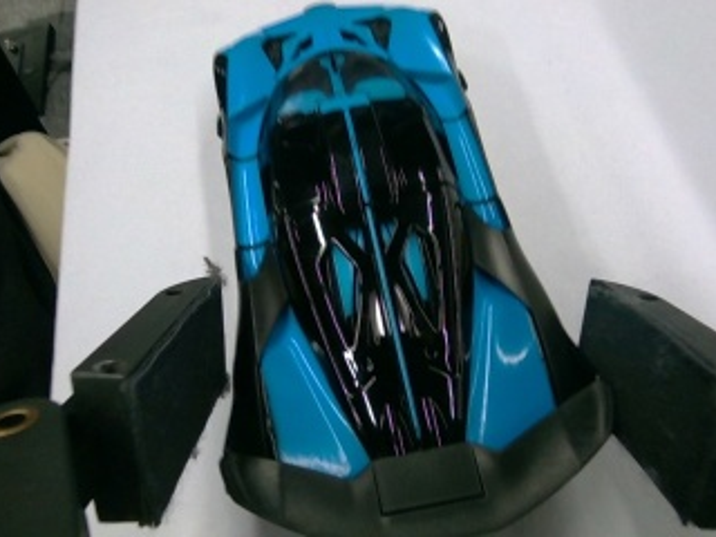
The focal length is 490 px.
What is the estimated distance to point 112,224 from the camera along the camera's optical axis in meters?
0.14

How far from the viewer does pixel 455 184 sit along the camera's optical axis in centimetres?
9.9

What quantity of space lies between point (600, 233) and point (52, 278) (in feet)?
0.82

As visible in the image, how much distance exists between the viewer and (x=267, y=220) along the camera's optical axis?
100mm

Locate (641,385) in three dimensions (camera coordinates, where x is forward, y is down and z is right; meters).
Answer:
(0.073, 0.018, 0.043)

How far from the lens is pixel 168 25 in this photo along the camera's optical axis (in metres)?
0.18

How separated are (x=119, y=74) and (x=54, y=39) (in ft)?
4.30

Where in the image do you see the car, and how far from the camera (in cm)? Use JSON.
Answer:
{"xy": [372, 269], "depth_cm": 9.0}

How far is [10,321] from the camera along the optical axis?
0.21m

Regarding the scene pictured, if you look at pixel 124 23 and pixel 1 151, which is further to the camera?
pixel 1 151

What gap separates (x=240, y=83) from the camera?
0.407 feet

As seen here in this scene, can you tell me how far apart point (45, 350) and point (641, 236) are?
9.33 inches

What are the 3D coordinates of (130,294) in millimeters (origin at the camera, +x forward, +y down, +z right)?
(134, 7, -63)

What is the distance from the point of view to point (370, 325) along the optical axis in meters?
0.09

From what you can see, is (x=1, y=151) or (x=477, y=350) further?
(x=1, y=151)

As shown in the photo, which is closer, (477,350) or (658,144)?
(477,350)

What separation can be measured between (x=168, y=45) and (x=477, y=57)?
0.11 meters

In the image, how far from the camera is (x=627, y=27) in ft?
0.53
